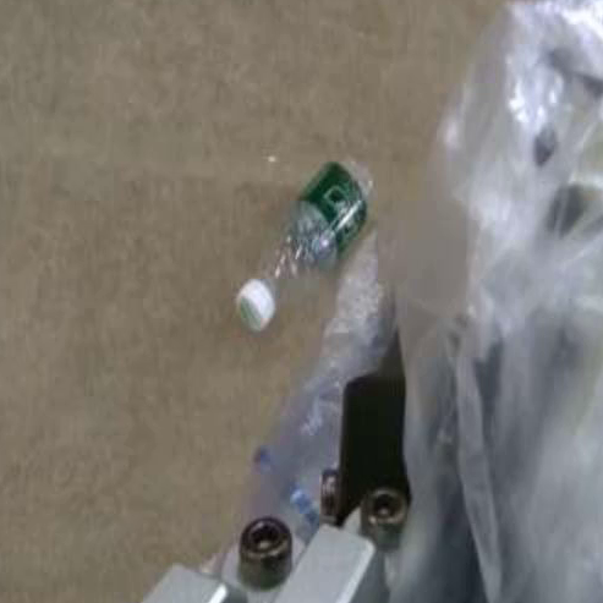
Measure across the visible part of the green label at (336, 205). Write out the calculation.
Physical size ≈ 4.8 cm
Opposite edges: (321, 217), (361, 188)
Apparent size = √((361 − 321)² + (217 − 188)²) = 49 px
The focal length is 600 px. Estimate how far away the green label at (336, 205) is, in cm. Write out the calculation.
Distance = focal length × physical size / apparent size = 600 × 4.8 / 49 = 58.8 cm
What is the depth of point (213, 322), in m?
0.52
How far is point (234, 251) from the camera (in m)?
0.55
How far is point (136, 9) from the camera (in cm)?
59.0
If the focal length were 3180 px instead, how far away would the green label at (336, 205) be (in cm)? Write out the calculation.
Distance = focal length × physical size / apparent size = 3180 × 4.8 / 49 = 311.5 cm
